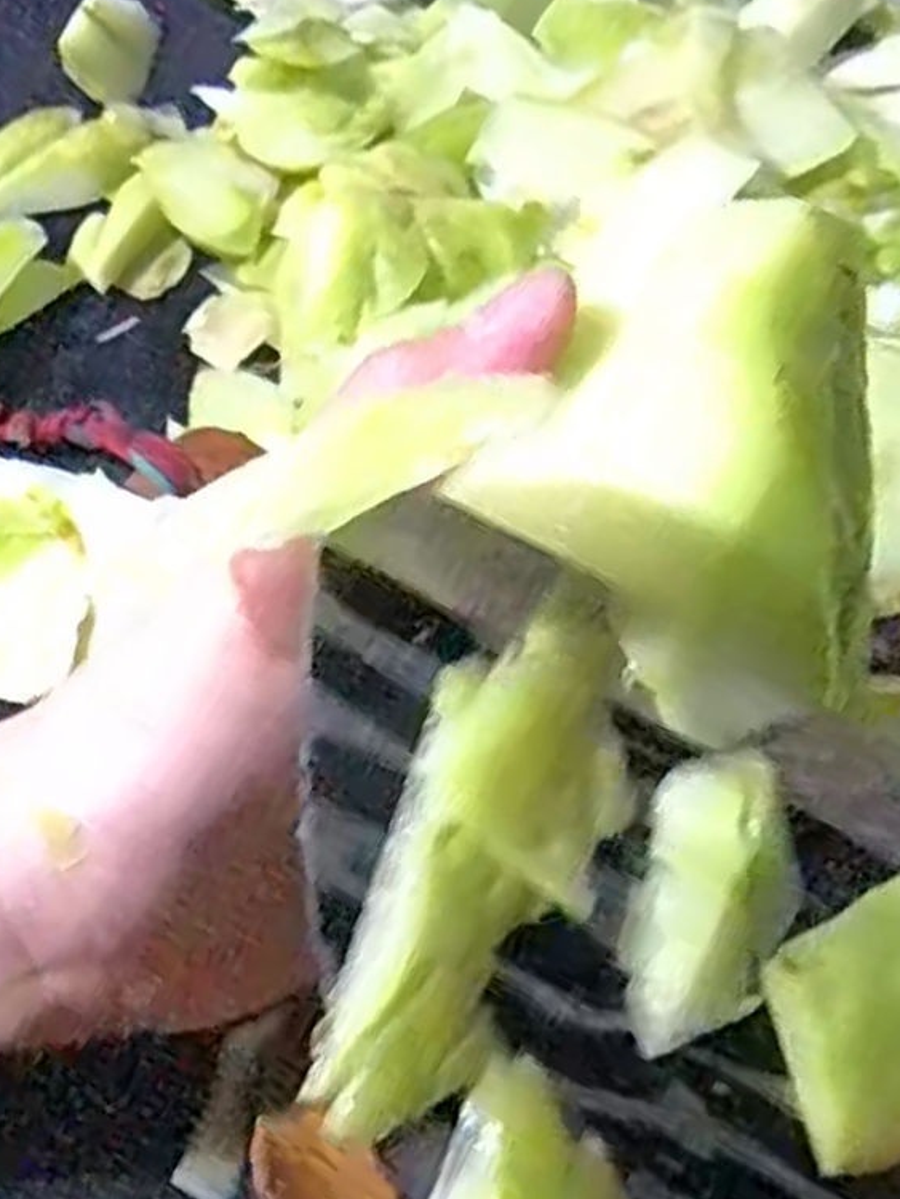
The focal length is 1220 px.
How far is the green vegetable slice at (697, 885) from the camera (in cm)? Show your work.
Opposite edges: (744, 748), (671, 1053)
True size ≈ 3.4 cm
Size in pixels = √((744 − 671)² + (1053 − 748)²) = 314 px
Depth = focal length × true size ÷ size in pixels = 1220 × 3.4 ÷ 314 = 13.2 cm
